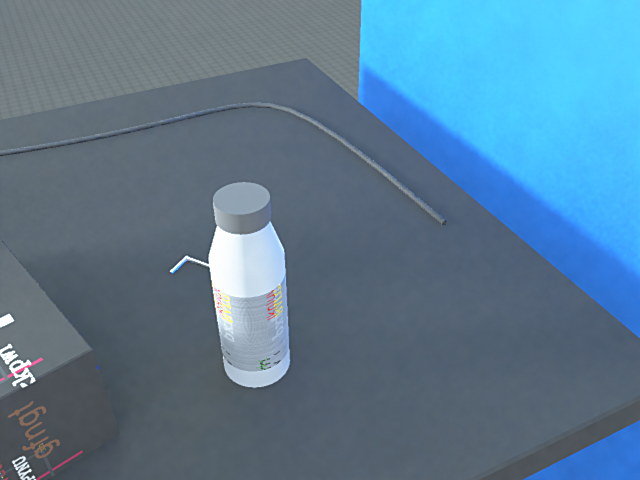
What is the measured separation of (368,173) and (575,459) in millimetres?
369

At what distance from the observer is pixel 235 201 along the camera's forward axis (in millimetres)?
346

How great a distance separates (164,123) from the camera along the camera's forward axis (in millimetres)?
676

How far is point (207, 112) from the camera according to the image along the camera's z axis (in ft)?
2.27

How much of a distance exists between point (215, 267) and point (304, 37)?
2.72m

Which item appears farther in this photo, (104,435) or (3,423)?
(104,435)

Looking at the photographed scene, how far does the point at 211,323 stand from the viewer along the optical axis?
0.46m

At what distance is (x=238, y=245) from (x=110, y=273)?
0.617 ft

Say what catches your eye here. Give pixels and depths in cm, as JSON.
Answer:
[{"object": "bottle", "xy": [249, 286], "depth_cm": 36.0}]

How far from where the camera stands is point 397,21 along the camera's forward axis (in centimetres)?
75.4

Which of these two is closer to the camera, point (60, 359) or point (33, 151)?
point (60, 359)

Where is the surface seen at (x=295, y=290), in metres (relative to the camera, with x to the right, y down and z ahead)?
(-0.018, 0.037, 0.481)

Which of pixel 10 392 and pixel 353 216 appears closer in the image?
pixel 10 392

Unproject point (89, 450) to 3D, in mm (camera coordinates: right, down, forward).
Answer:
(-130, 119, 374)

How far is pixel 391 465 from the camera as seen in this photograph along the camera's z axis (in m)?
0.37

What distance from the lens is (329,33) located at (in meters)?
2.96

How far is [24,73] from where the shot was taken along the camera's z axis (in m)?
2.64

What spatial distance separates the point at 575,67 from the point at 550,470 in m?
0.44
